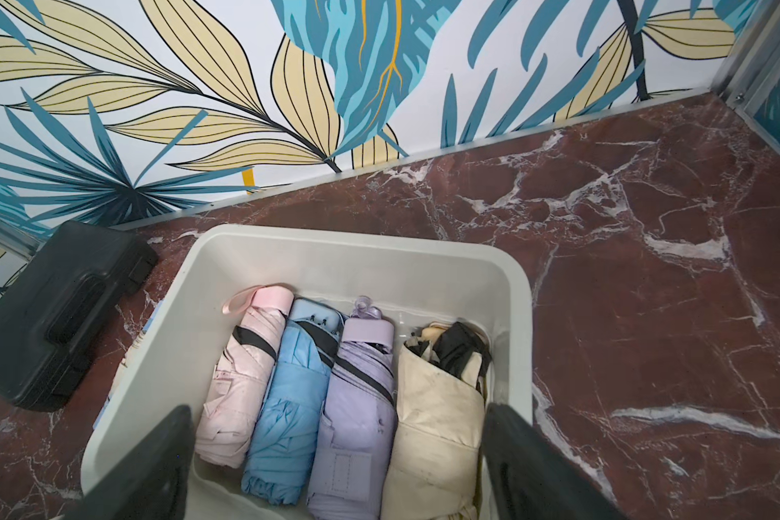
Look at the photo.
gap between jaw tips and the storage box @ (424, 280) in inches? Write numbers in words.
eight inches
